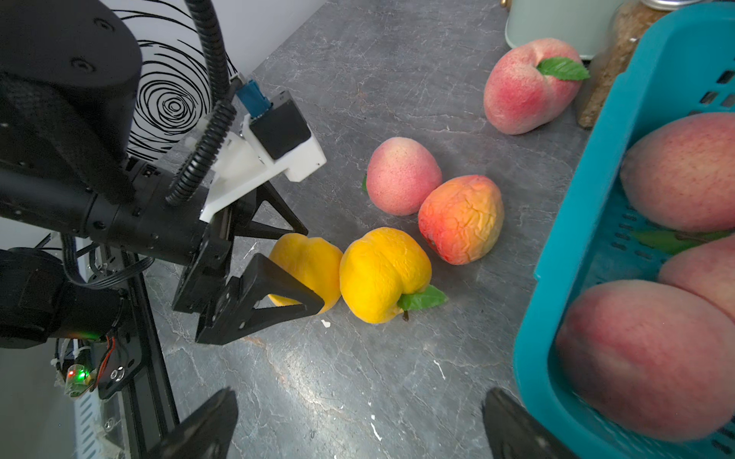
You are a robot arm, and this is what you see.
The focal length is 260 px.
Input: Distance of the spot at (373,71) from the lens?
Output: 39.9 cm
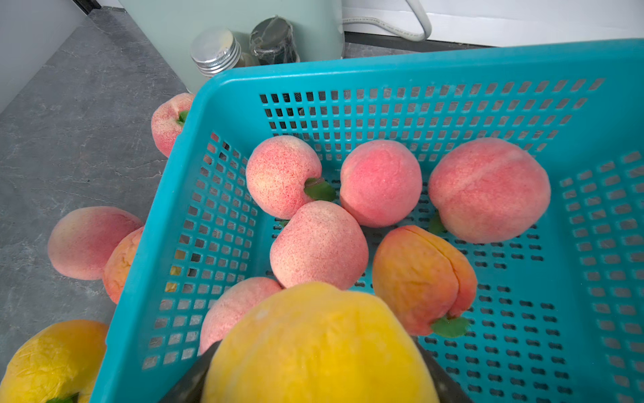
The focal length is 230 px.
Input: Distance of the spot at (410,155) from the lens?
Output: 18.3 cm
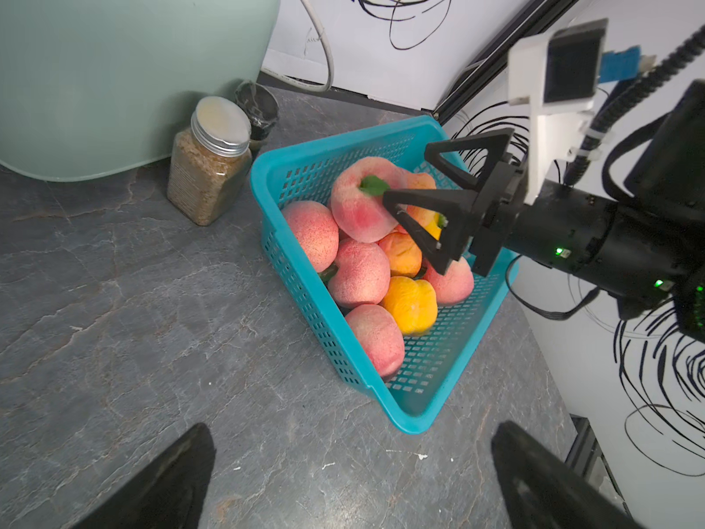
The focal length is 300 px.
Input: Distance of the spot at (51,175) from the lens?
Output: 23.0 cm
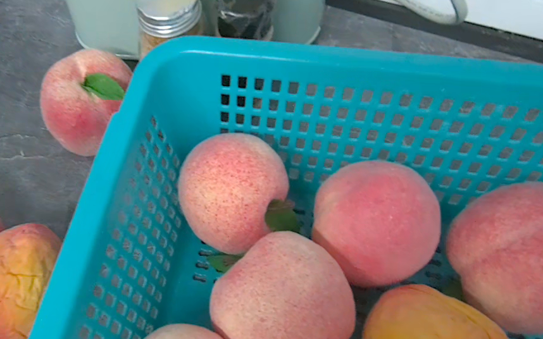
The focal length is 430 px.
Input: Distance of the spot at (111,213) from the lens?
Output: 21.4 cm
